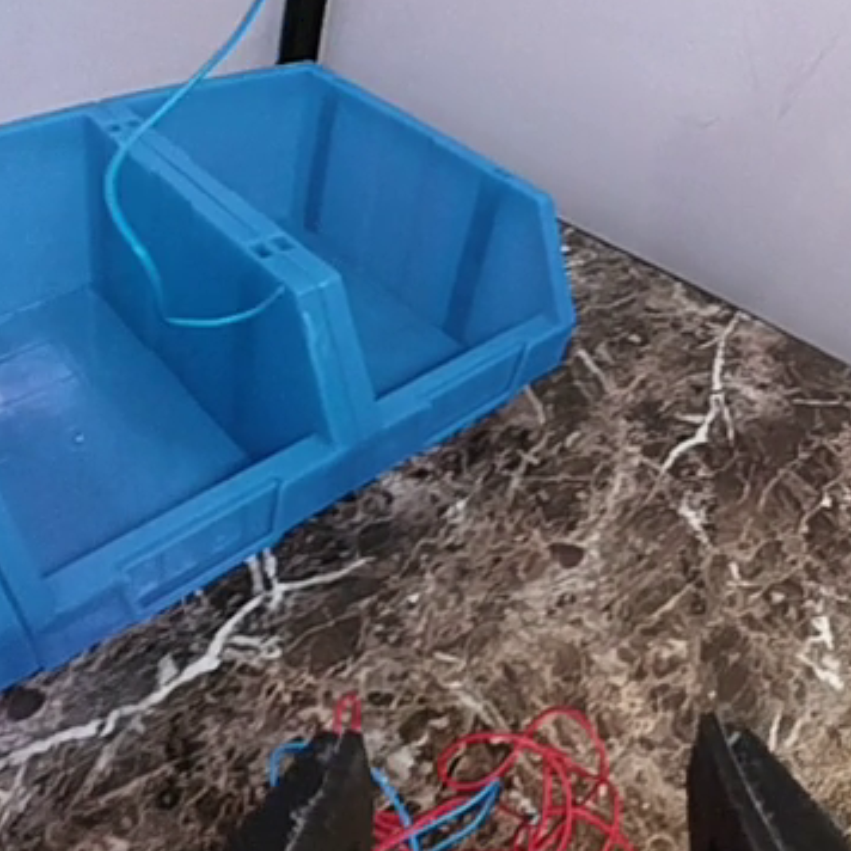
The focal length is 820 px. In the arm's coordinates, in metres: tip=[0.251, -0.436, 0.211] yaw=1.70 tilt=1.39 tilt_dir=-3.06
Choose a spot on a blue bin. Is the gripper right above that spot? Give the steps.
Blue bin: pixel (132, 448)
Where the gripper would land: below the image
Gap right in the image ~ -0.142 m
Gap up in the image ~ 0.217 m
Image right, in the arm's axes = (cos(yaw), sin(yaw)) = (cos(1.70), sin(1.70)) = (-0.129, 0.992)
Image up, in the arm's axes = (-sin(yaw), cos(yaw)) = (-0.992, -0.129)
Move = gap right * image right + gap up * image up = -0.142 * (-0.129, 0.992) + 0.217 * (-0.992, -0.129) = (-0.197, -0.169) m
Goal = tip + move = (0.251, -0.436) + (-0.197, -0.169) = (0.054, -0.605) m
Length of the move = sqrt((-0.197)**2 + (-0.169)**2) = 0.260 m
Lined up (within 0.02 m)? 0.260 >= 0.02, so no
